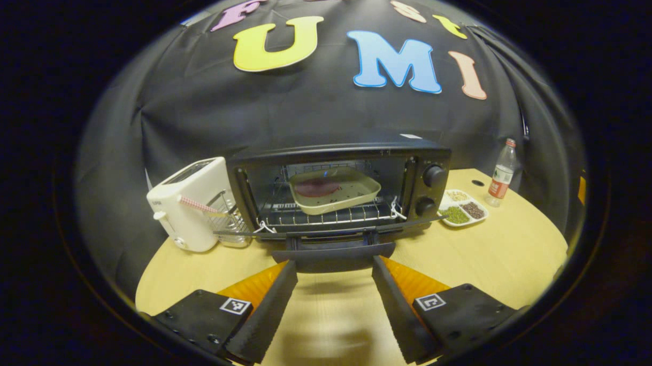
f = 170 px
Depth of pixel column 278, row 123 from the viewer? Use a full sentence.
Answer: Looking through the camera, pixel column 278, row 123 is about 50.6 cm away.
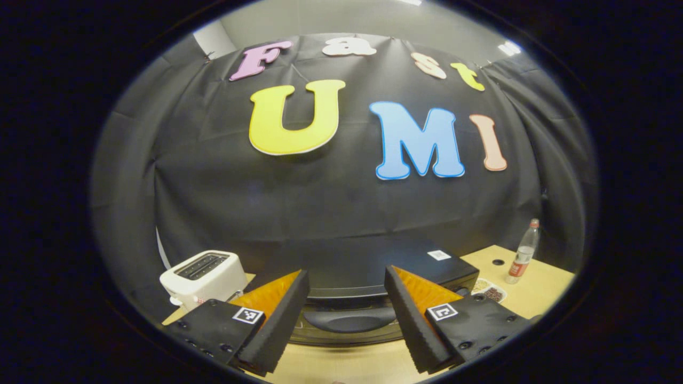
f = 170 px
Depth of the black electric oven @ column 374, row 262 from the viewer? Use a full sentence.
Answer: Looking through the camera, the black electric oven @ column 374, row 262 is about 26.3 cm away.
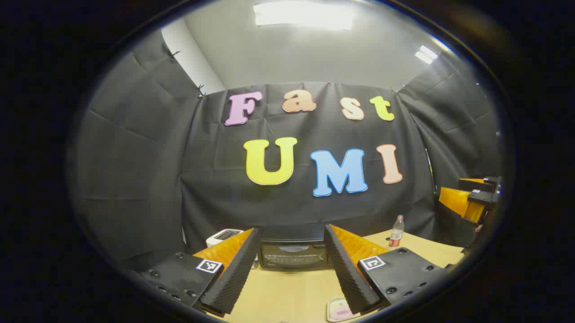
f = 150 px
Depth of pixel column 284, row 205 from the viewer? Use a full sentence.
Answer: Looking through the camera, pixel column 284, row 205 is about 83.1 cm away.
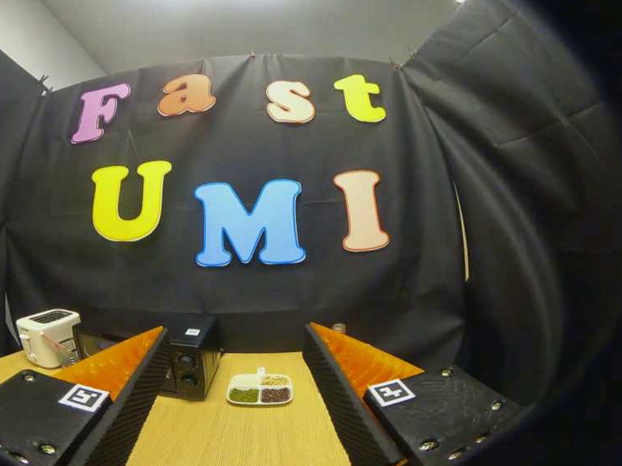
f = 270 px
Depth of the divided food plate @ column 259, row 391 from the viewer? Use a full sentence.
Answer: Looking through the camera, the divided food plate @ column 259, row 391 is about 51.2 cm away.
